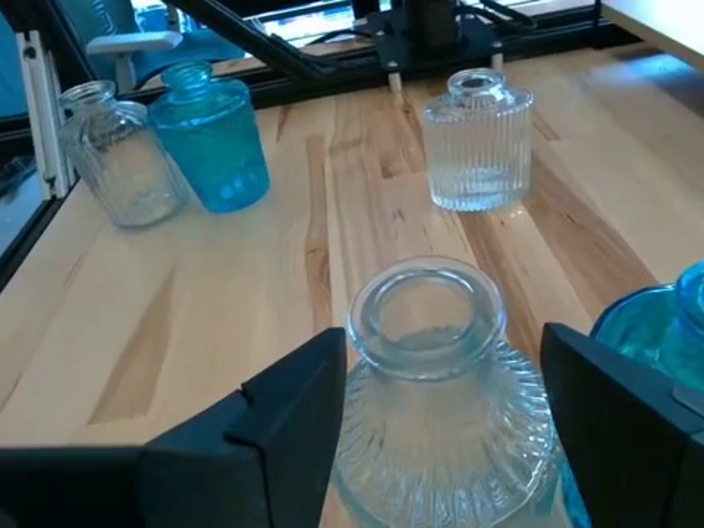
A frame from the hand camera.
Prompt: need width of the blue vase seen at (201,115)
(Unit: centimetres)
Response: Side to side, the width of the blue vase seen at (201,115) is about 6.3 centimetres.

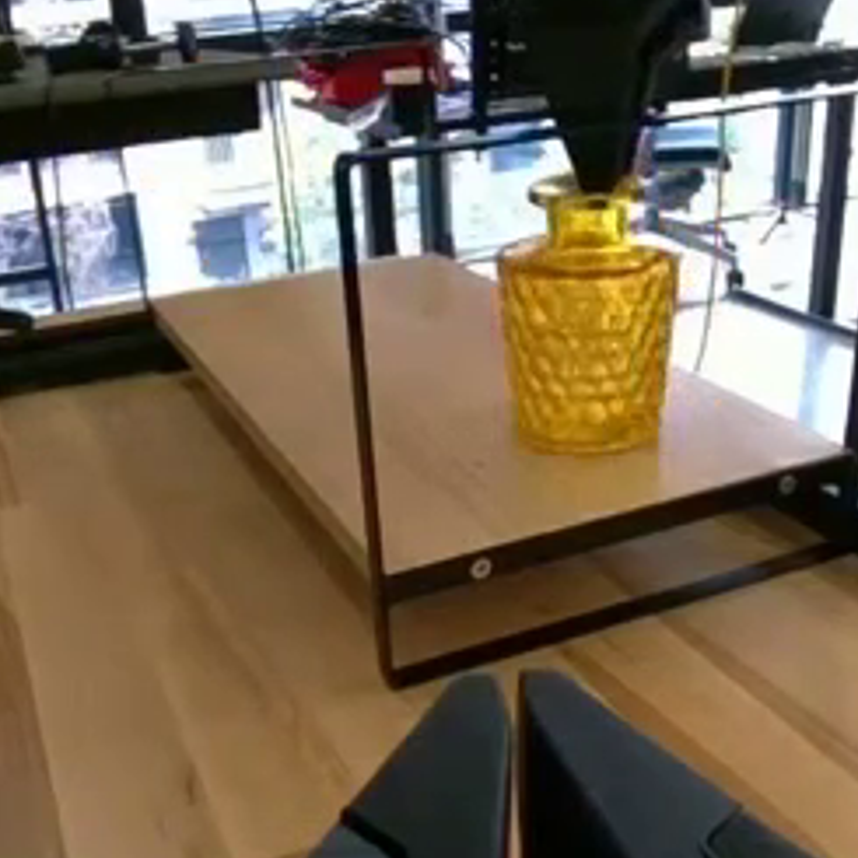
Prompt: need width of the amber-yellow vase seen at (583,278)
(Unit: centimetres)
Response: Side to side, the width of the amber-yellow vase seen at (583,278) is about 6.4 centimetres.

